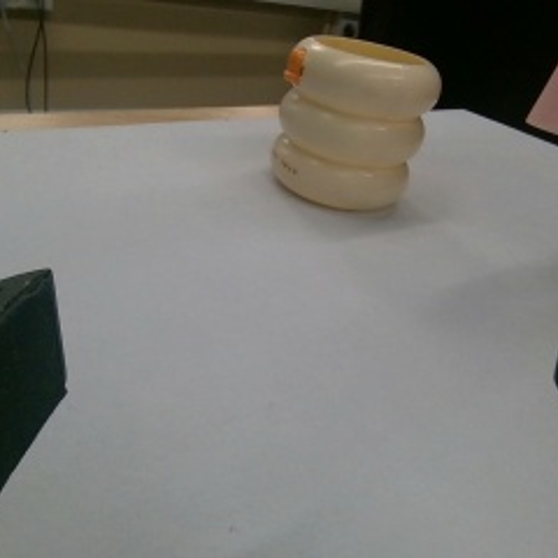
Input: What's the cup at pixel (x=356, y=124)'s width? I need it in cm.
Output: Best guess: 9.9 centimetres.
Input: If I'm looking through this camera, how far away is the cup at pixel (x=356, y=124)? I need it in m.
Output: The cup at pixel (x=356, y=124) sits about 0.321 metres away.
